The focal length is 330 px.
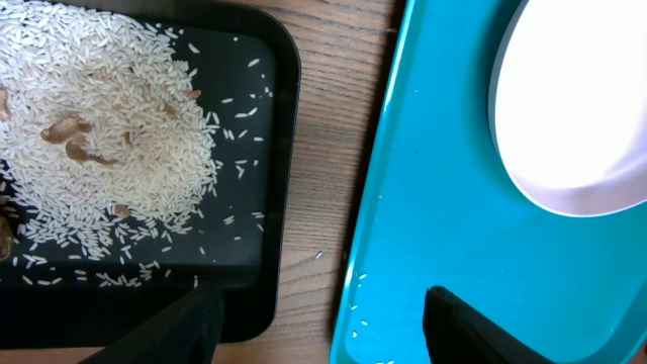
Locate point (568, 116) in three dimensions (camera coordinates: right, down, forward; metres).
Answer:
(0.164, -0.045, 0.218)

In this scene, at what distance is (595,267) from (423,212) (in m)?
0.18

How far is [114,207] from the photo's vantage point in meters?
0.20

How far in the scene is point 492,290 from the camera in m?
0.27

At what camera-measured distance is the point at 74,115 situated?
17.0cm

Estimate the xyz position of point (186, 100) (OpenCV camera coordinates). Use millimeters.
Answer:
(-76, -45, 179)

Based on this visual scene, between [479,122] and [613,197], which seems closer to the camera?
[479,122]

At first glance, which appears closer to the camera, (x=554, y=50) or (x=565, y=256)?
(x=554, y=50)

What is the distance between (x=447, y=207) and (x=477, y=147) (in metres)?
0.05

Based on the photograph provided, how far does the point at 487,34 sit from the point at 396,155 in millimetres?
89

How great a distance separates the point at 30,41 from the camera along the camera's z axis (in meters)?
0.16

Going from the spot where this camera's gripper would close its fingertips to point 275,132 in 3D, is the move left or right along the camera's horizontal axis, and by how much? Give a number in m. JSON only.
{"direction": "left", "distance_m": 0.028}

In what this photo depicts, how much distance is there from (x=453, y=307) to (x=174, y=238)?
183mm

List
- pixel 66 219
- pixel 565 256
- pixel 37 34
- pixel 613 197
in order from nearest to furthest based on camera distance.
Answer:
pixel 37 34
pixel 66 219
pixel 613 197
pixel 565 256

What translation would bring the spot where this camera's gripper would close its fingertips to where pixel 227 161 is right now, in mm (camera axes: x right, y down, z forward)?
(-57, -47, 102)

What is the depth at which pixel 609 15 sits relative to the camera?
19.7 centimetres

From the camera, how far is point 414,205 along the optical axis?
231 millimetres

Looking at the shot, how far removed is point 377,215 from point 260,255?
8.5 centimetres

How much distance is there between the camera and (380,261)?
0.24 metres

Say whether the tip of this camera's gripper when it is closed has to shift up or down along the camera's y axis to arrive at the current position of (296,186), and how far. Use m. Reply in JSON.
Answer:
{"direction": "up", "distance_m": 0.031}

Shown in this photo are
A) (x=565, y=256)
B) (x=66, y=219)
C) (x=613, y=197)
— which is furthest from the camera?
(x=565, y=256)

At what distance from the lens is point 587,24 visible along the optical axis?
0.647ft

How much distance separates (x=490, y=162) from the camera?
22.8cm

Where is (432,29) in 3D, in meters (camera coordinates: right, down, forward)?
(0.062, -0.089, 0.189)

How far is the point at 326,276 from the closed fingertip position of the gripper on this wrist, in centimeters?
15.3

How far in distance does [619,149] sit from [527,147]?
0.254ft

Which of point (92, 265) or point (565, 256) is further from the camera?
point (565, 256)
